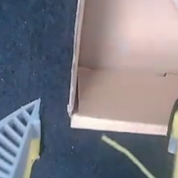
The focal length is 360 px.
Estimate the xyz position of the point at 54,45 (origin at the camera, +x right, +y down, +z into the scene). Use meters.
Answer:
(-0.019, -0.023, 0.192)

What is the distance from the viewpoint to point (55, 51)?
0.634ft

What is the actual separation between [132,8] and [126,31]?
0.040 feet

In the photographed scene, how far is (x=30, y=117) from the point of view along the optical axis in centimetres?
11.8

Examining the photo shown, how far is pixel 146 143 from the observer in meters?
0.218

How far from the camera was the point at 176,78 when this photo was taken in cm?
19.3

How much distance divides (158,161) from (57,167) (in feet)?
0.202

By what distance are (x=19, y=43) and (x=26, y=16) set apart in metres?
0.016

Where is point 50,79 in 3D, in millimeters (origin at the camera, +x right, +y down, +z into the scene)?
(-22, -5, 200)

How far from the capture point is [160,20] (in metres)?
0.185

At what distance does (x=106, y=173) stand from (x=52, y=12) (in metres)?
0.106

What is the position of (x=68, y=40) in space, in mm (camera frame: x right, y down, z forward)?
(-11, -26, 191)

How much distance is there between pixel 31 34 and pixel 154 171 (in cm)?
11.3

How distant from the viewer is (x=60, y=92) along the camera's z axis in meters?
0.203

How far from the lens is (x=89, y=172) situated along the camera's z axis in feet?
0.744

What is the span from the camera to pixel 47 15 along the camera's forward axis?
7.28 inches

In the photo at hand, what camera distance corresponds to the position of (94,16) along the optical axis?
0.183 meters

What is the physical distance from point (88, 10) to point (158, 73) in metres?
0.052
